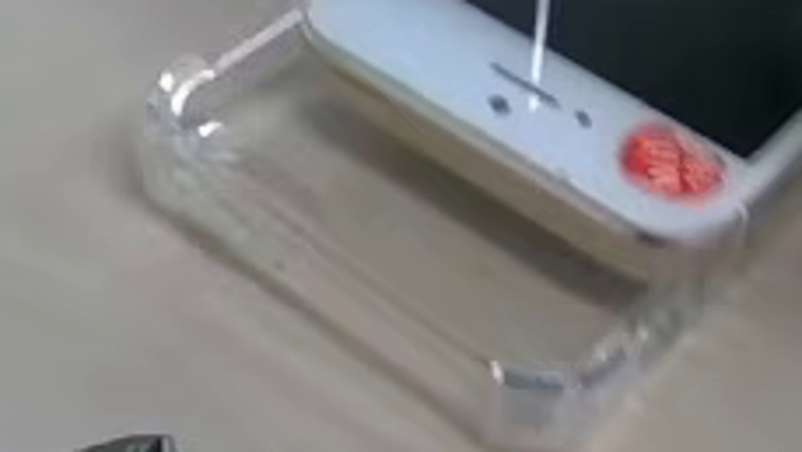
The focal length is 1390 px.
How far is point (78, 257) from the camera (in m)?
0.15
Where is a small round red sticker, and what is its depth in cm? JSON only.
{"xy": [663, 162], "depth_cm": 14.4}
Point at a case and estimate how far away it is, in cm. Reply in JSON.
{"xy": [516, 331], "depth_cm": 14.8}
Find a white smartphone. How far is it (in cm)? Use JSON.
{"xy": [579, 47], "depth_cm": 15.4}
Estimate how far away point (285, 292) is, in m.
0.15
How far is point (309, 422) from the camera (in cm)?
14.0
